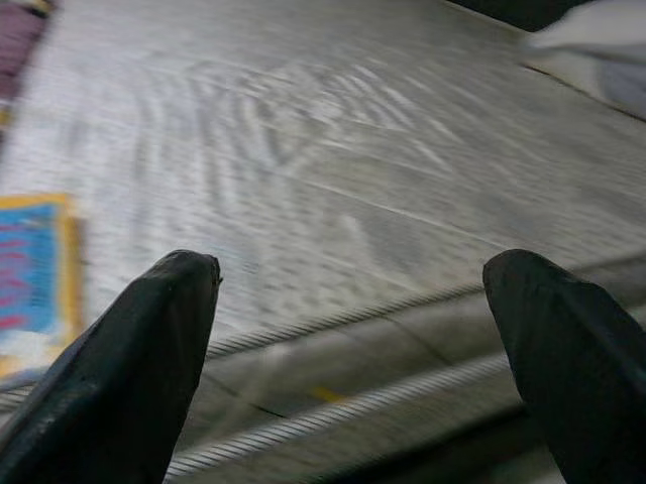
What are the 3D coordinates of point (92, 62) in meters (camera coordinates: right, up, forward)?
(-0.377, 0.285, 0.668)

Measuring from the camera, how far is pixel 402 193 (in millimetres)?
448

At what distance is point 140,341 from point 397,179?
1.406 feet

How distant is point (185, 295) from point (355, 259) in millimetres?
284

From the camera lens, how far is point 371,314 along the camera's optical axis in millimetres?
313

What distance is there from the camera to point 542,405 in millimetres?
79

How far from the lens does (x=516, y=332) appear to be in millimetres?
89

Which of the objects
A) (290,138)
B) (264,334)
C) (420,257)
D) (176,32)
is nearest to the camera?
(264,334)

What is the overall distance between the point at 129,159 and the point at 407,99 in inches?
17.34

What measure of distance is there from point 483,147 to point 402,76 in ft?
0.939

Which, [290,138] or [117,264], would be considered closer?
[117,264]

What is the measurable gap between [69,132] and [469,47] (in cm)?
91.0

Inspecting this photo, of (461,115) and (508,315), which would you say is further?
(461,115)

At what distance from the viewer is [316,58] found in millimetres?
800

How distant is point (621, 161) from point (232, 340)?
0.594 metres

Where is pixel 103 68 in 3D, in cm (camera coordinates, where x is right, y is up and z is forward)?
(-35.1, 26.9, 65.3)

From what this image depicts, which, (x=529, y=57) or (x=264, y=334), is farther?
(x=529, y=57)

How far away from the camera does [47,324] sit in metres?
0.271

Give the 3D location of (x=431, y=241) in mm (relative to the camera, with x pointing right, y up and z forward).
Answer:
(102, -5, 386)

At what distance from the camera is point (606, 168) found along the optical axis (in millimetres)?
554

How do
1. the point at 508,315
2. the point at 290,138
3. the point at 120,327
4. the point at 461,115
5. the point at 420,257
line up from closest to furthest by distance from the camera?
the point at 120,327, the point at 508,315, the point at 420,257, the point at 290,138, the point at 461,115

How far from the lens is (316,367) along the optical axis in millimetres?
291

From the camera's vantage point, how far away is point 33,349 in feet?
0.852
